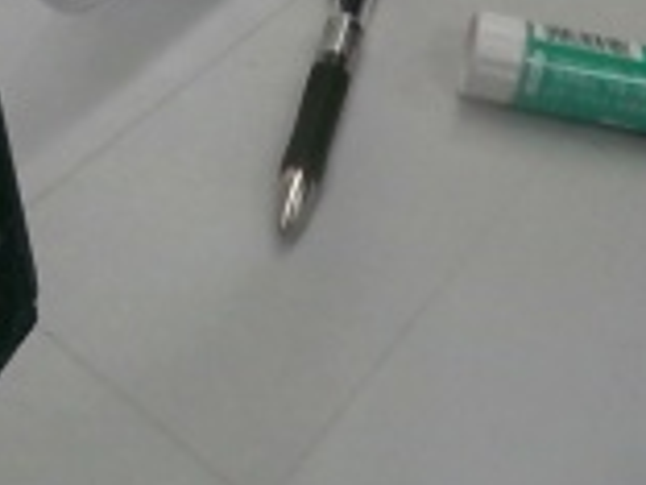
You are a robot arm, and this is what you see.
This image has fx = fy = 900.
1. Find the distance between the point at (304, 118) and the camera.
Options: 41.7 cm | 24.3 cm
24.3 cm
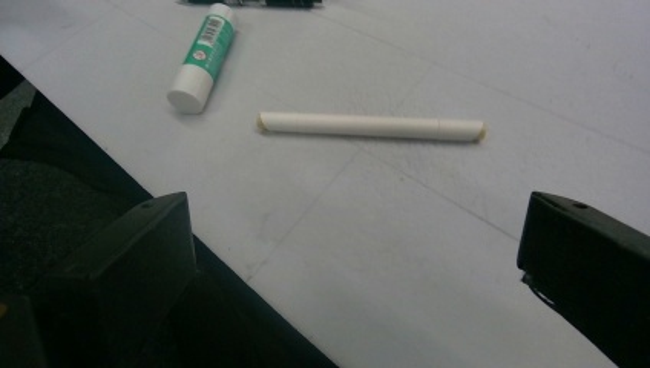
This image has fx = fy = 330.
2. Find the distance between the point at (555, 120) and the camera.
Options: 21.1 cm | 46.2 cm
21.1 cm
